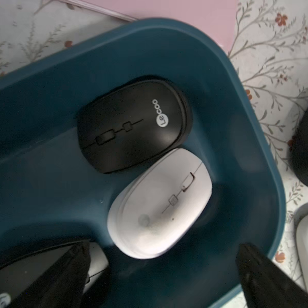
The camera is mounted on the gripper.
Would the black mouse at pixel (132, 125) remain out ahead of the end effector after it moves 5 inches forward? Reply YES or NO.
NO
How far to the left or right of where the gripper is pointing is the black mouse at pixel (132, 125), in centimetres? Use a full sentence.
The lateral shift required before the jaws line up with the black mouse at pixel (132, 125) is 2.1 centimetres to the left.
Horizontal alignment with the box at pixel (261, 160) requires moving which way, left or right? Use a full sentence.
To grasp the box at pixel (261, 160), the jaws have to slide right.
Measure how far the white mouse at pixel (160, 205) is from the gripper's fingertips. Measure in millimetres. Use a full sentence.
From the fingertips, the distance to the white mouse at pixel (160, 205) comes to 36 millimetres.
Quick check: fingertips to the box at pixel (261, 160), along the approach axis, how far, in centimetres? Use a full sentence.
Moving straight along its axis, the tool tip reaches the level of the box at pixel (261, 160) after 3.6 centimetres.
